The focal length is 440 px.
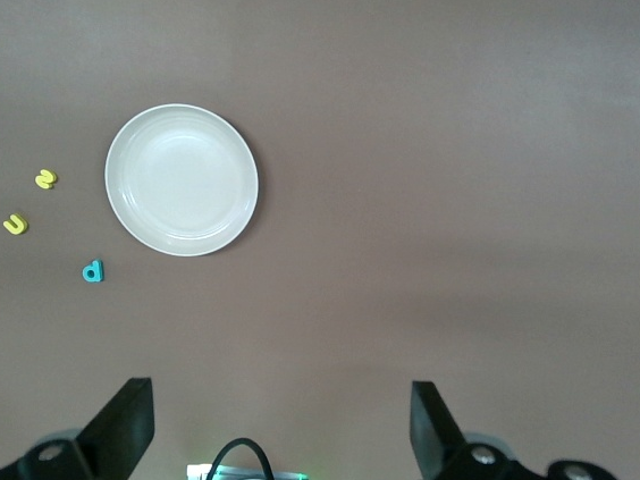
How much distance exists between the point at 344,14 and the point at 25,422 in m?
0.77

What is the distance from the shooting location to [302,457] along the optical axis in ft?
2.33

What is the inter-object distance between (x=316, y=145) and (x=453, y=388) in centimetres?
42.4

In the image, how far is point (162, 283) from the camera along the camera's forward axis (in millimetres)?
629

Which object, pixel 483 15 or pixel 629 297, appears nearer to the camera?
pixel 483 15

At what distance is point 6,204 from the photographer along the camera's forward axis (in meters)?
0.59

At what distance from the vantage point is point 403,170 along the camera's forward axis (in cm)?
59.4

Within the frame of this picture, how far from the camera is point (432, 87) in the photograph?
56.7 centimetres

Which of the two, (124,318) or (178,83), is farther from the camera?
(124,318)

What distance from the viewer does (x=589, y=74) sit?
56.6 cm

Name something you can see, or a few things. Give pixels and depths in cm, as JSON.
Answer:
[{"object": "beige plate", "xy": [182, 180], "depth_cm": 58.7}]

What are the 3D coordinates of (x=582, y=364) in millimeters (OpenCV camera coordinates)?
(402, 191, 676)

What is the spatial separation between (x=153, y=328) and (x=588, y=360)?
2.162 ft

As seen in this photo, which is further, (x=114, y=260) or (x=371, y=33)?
(x=114, y=260)

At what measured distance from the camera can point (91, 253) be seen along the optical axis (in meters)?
0.62

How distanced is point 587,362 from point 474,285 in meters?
0.22

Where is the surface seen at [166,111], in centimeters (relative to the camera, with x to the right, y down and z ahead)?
(-19.6, -16.3, 55.1)

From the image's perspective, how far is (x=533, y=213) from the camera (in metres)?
0.61
